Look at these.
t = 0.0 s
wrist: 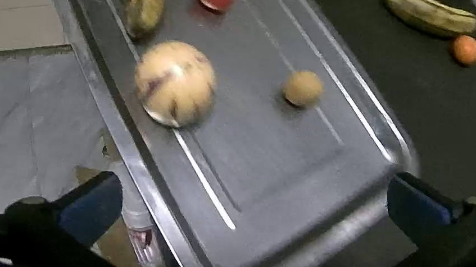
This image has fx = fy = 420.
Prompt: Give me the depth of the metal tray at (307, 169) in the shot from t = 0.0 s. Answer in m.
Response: 0.294 m

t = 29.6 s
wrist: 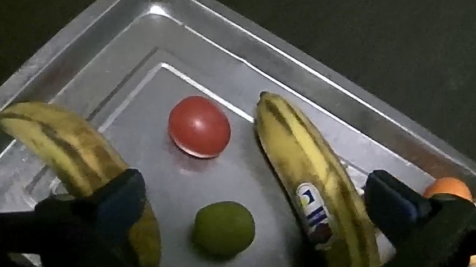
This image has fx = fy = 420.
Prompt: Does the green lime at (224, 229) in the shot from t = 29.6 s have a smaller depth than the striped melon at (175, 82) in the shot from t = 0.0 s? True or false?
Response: True

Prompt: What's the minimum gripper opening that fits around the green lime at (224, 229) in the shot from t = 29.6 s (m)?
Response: 0.029 m

